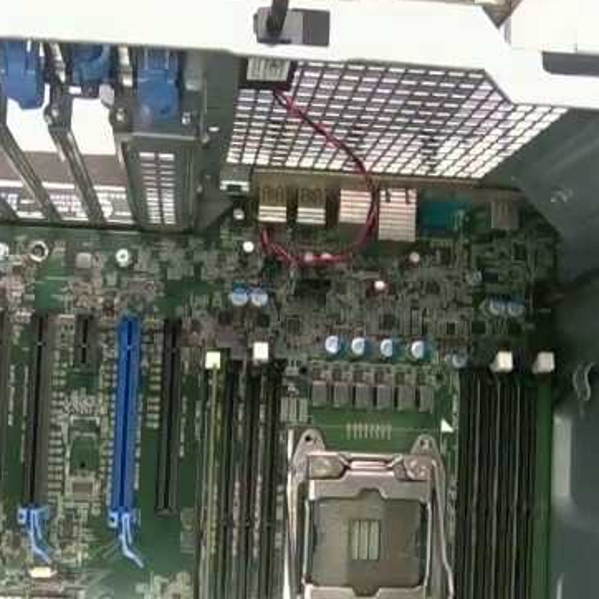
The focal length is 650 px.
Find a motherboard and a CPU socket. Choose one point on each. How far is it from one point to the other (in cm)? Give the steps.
Motherboard: pixel (149, 436), depth ≈ 31.1 cm
CPU socket: pixel (366, 561), depth ≈ 31.0 cm
Difference in the image plane ≈ 11.9 cm
Depth difference = 31.1 - 31.0 = 0.1 cm
Distance = √(difference in the image plane² + depth difference²) = √(11.9² + 0.1²) = 11.9 cm
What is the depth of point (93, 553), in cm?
30.7
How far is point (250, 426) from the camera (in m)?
0.31
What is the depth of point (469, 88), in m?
0.21
